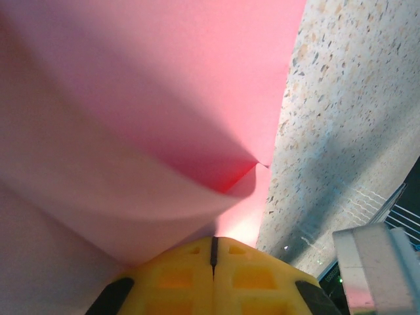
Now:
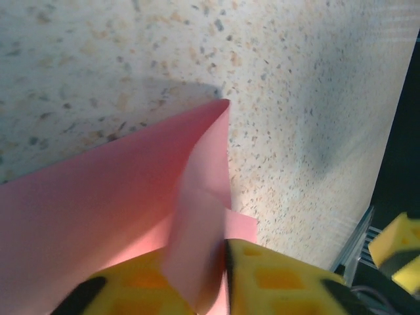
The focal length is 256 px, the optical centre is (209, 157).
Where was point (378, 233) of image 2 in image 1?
[403, 212]
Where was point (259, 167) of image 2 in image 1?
[319, 114]
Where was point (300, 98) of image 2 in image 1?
[394, 20]
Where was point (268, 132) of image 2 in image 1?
[343, 64]
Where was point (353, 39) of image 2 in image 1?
out of view
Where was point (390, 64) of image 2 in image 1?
out of view
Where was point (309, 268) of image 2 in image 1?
on the gripper
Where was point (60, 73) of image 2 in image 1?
out of view
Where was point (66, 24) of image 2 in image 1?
out of view
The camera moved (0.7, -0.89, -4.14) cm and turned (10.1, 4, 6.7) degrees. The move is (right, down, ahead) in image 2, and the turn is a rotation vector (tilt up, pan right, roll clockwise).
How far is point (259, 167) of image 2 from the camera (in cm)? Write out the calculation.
Same point in image 1: (319, 114)
Lens distortion: small
With the camera's turn undone = (319, 114) rotated by (-10.1, -4, -6.7) degrees = (294, 149)
Disparity in x = 294 − 259 = 35 px
Pixels from centre = 294 − 209 = 85 px
Depth = (focal length × move right − pixels from centre × move ahead) / disparity = (256 × 0.7 − 85 × (-4.14)) / 35 = (179.2 − (-351.9)) / 35 = 531.1 / 35 = 15.2 cm
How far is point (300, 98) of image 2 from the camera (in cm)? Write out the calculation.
Same point in image 1: (394, 20)
Lens distortion: small
With the camera's turn undone = (394, 20) rotated by (-10.1, -4, -6.7) degrees = (343, 61)
Disparity in x = 343 − 300 = 43 px
Pixels from centre = 343 − 209 = 134 px
Depth = (focal length × move right − pixels from centre × move ahead) / disparity = (256 × 0.7 − 134 × (-4.14)) / 43 = (179.2 − (-554.76)) / 43 = 733.96 / 43 = 17.1 cm
